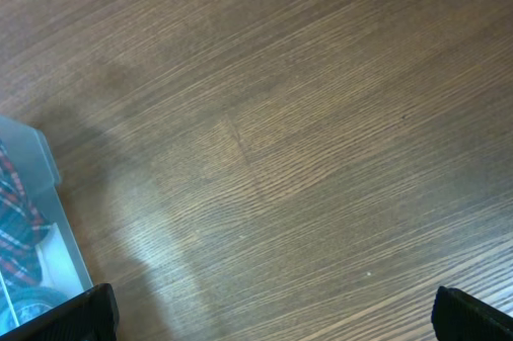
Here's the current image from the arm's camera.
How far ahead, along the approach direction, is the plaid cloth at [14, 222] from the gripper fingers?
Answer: about 16.4 centimetres
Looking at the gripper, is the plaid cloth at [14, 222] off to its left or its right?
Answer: left
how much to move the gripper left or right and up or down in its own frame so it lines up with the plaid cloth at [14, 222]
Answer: 22.9 centimetres left; 7.6 centimetres down
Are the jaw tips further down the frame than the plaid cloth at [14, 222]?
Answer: yes
